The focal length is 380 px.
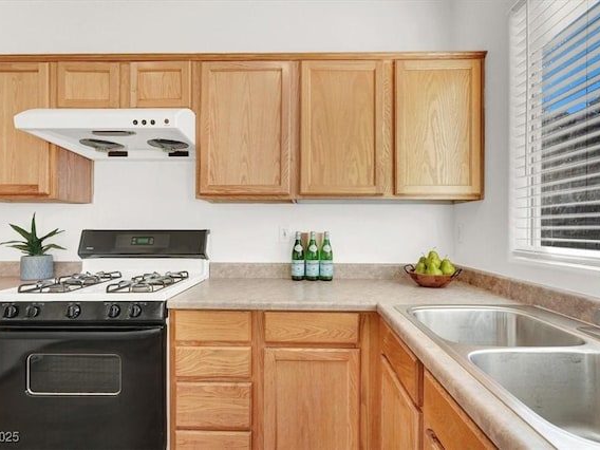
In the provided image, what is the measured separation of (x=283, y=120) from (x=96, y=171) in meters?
1.26

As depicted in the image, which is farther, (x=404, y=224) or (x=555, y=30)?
(x=404, y=224)

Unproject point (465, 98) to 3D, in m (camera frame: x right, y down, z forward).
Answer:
(0.85, -0.65, 1.97)

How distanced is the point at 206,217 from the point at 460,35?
1.86 metres

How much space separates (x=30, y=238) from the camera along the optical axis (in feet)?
7.38

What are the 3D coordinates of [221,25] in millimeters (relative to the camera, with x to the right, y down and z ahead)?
(-492, -1243, 2380)

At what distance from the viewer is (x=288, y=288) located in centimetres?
195

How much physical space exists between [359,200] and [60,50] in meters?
2.09

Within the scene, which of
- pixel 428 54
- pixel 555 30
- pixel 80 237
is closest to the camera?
pixel 555 30

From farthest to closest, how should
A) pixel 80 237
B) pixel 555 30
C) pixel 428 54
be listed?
pixel 80 237 → pixel 428 54 → pixel 555 30

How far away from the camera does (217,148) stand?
1.98 m

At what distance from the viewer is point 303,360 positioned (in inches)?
64.6

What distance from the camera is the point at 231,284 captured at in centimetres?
208

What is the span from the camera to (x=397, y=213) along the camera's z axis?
7.70 feet

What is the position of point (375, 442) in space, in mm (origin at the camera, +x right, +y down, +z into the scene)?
(318, 916, 1611)

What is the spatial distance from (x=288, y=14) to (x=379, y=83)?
847 millimetres

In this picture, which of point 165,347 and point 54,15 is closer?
point 165,347

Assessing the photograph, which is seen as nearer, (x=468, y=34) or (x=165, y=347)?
(x=165, y=347)

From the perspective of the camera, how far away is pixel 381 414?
62.7 inches

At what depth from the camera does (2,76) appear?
2.02 meters

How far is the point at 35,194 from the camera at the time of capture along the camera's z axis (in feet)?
6.67

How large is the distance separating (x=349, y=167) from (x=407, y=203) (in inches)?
22.2

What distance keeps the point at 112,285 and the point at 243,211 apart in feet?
2.89
